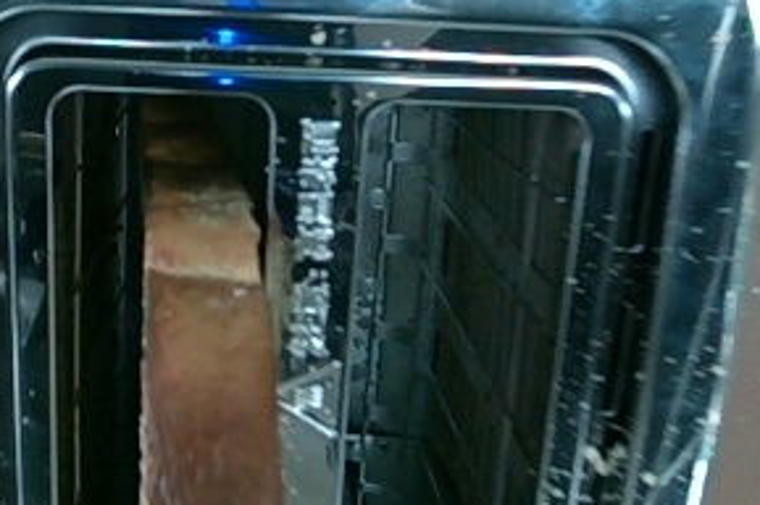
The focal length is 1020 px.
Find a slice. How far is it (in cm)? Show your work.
Position in the image: (211, 440)
Edge pixels: (140, 469), (282, 469)
Apparent size = 282 - 140 = 142 px
Actual size ≈ 1.9 cm
Distance = focal length × actual size / apparent size = 1020 × 1.9 / 142 = 13.6 cm
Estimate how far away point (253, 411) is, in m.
0.14
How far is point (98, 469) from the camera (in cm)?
19.3
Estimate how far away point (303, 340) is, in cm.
17.6
